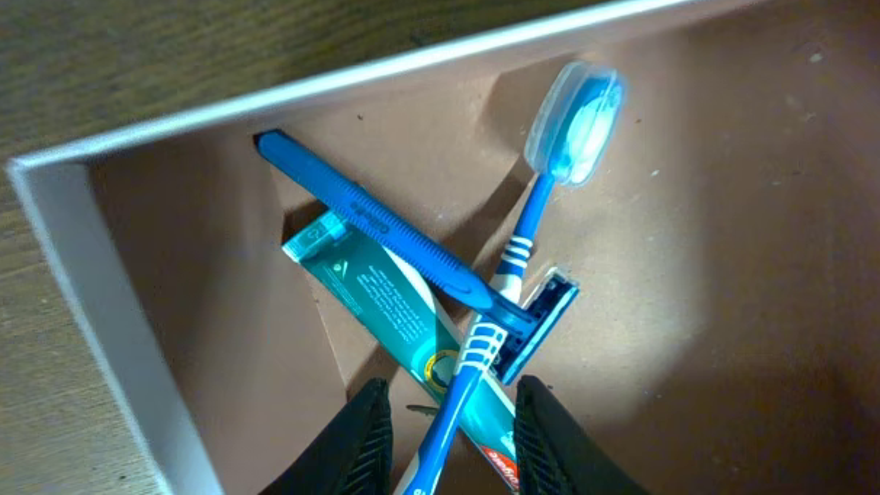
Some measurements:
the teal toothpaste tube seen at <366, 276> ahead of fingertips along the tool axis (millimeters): 69
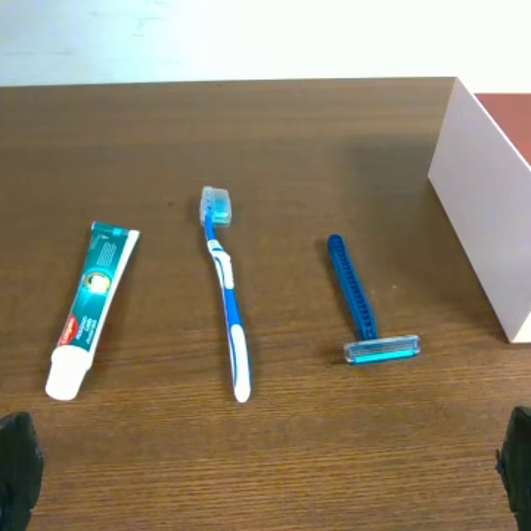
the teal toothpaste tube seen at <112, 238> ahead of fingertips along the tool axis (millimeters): 243
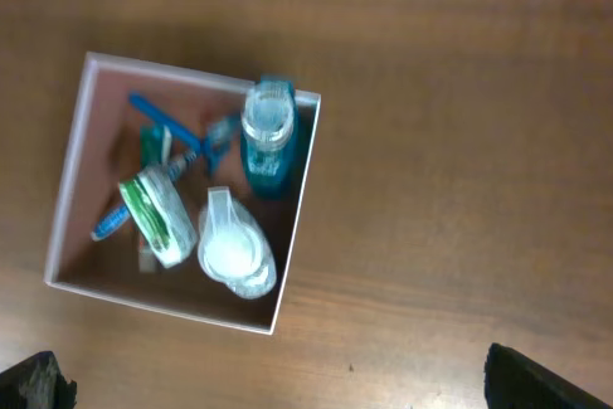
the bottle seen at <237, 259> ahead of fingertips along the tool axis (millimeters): 157
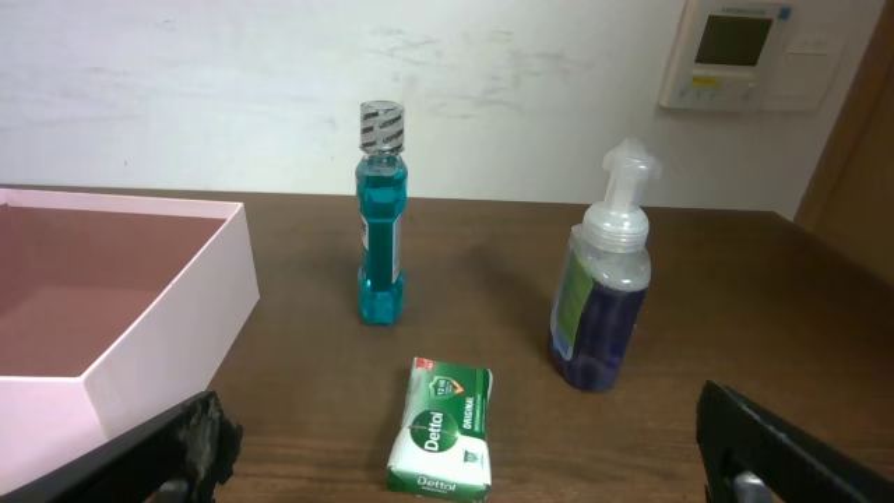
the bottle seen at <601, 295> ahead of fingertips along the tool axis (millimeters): 188
